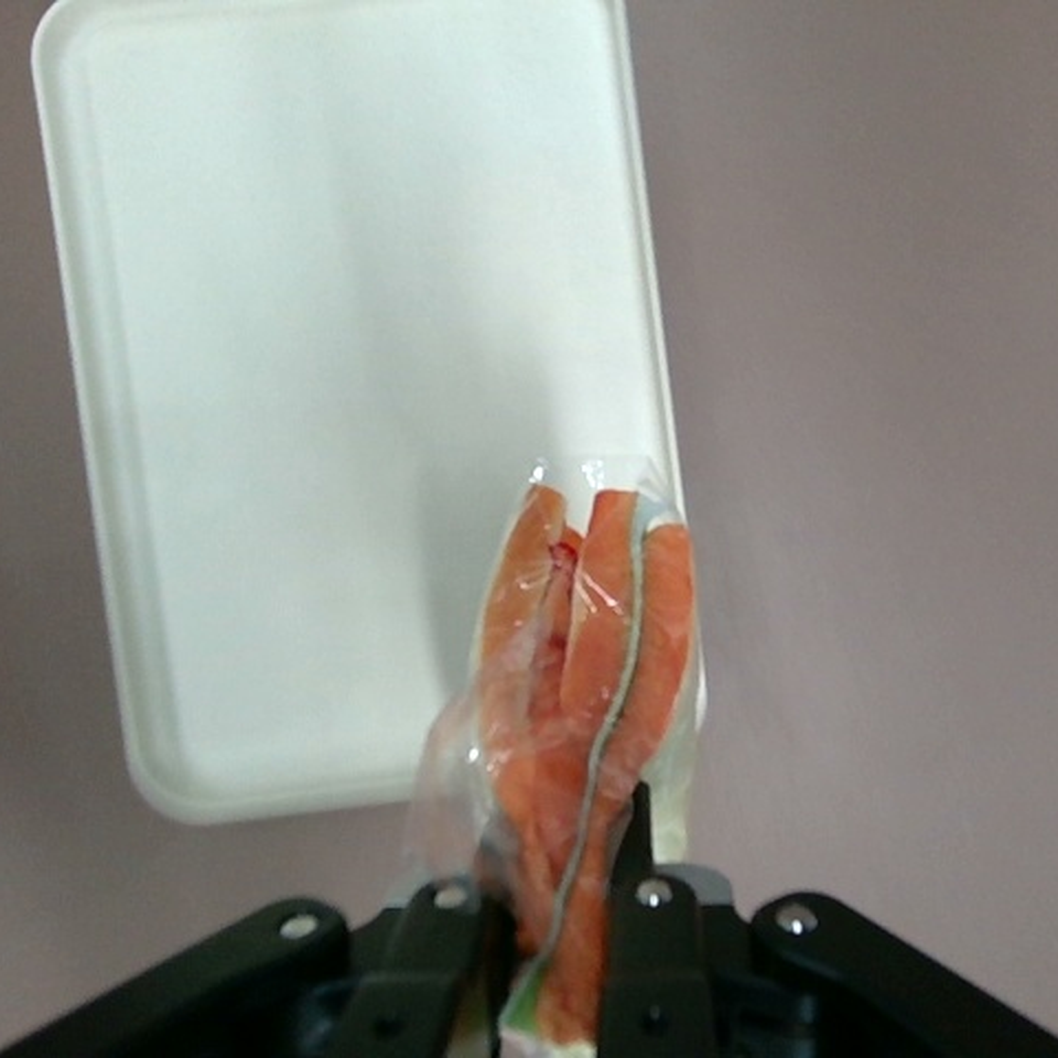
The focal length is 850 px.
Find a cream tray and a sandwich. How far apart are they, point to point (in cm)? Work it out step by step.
Cream tray: at (338, 331), depth ~ 38.5 cm
Sandwich: at (580, 662), depth ~ 15.3 cm
Gap in the image plane ~ 16.9 cm
Depth gap = 38.5 - 15.3 = 23.2 cm
Distance = sqrt(gap in the image plane**2 + depth gap**2) = sqrt(16.9**2 + 23.2**2) = 28.7 cm
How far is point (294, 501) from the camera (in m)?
0.386
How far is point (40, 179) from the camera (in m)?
0.382
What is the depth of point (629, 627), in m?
0.155
